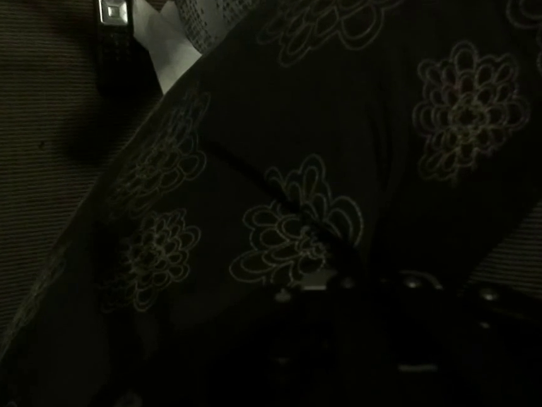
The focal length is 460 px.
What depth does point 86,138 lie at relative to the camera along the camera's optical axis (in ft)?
1.956

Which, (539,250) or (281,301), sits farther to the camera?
(539,250)

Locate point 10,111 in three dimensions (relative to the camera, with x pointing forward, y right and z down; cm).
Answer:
(56.6, -31.7, -11.2)

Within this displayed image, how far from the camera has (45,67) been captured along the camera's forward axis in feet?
1.914

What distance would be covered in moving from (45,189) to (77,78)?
14.9 cm

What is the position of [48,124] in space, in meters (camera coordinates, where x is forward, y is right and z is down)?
(0.581, -0.278, -0.099)

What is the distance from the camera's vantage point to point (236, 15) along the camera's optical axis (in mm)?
530

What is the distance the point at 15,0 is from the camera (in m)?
0.575

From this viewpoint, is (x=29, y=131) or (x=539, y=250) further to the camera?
(x=29, y=131)

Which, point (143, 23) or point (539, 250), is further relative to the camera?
point (143, 23)

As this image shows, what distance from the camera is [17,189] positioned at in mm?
564

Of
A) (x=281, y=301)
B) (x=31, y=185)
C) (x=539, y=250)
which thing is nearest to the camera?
(x=281, y=301)

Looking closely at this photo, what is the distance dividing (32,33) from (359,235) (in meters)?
0.591

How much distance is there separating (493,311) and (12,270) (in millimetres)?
579

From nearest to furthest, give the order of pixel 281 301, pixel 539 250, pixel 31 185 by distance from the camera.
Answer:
pixel 281 301 < pixel 539 250 < pixel 31 185

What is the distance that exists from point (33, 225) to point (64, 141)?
112 millimetres

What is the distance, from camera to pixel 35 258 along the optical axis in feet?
1.864

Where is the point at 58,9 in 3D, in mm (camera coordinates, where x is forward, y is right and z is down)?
(592, -269, -245)

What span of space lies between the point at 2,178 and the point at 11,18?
19.8 cm

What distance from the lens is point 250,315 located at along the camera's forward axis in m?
0.111

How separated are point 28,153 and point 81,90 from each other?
10.5 centimetres

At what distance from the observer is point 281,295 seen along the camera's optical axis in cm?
11.9

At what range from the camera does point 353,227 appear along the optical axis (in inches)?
5.42
